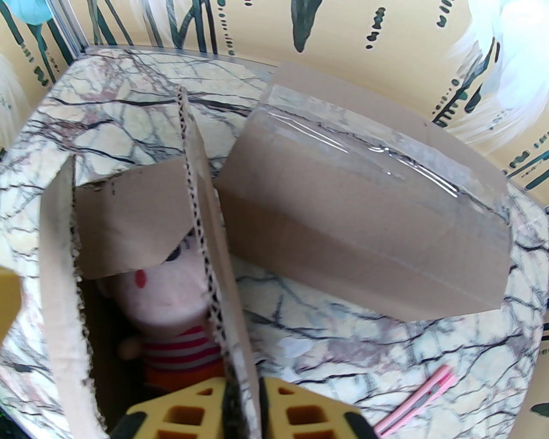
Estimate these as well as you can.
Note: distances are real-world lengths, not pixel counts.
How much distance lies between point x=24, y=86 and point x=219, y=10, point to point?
45 cm
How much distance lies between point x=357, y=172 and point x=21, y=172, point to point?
51 cm
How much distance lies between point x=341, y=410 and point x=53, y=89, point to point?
66 cm
